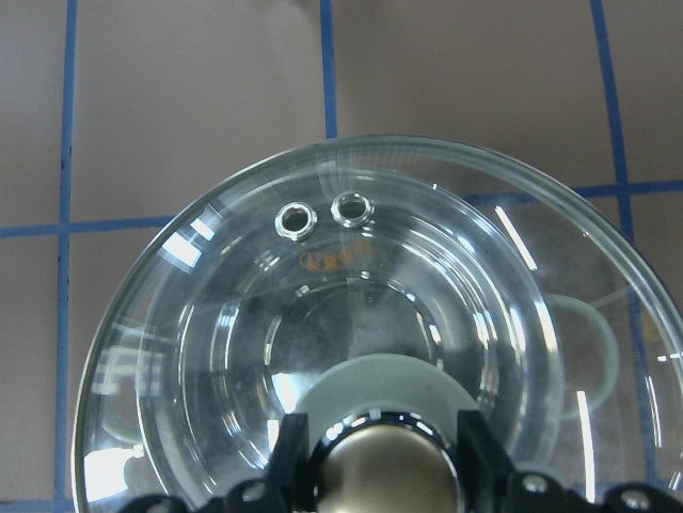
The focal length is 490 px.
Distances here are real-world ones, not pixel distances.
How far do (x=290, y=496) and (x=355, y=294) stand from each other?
0.407 feet

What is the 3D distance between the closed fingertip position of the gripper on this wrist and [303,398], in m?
0.028

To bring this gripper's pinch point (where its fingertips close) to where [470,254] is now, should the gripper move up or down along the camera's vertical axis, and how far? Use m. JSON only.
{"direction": "up", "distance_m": 0.059}

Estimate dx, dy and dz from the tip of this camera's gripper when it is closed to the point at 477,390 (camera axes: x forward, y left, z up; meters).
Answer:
(0.059, -0.047, -0.001)

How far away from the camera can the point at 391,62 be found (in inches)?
16.73

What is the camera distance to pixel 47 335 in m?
0.419

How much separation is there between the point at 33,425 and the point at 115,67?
0.318 metres

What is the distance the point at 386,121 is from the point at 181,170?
0.595 feet

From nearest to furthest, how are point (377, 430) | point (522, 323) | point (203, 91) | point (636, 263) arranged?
point (377, 430), point (636, 263), point (522, 323), point (203, 91)

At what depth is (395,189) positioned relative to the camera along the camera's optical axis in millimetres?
213

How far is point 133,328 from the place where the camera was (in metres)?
0.206

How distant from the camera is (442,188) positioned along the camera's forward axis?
0.687ft

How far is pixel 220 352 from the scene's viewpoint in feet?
0.727

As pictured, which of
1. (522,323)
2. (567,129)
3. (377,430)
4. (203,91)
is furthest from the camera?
(203,91)

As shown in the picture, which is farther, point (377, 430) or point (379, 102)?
point (379, 102)

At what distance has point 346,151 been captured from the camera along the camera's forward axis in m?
0.209

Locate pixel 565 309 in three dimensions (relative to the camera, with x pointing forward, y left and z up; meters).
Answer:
(0.205, -0.091, -0.023)

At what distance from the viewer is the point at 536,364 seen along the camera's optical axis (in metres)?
0.210

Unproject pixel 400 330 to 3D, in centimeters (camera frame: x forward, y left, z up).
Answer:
(23.6, -2.5, -3.7)

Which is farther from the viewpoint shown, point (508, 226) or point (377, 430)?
point (508, 226)

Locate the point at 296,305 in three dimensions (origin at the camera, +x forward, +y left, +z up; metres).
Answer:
(0.231, 0.024, -0.024)

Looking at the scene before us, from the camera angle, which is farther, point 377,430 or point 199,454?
point 199,454

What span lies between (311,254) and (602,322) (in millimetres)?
125

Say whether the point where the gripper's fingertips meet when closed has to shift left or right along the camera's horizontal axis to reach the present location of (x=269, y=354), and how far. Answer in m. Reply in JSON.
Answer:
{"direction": "left", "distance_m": 0.047}

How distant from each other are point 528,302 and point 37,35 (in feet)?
1.625

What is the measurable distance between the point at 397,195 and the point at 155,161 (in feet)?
0.961

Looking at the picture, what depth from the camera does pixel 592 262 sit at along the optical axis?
0.644ft
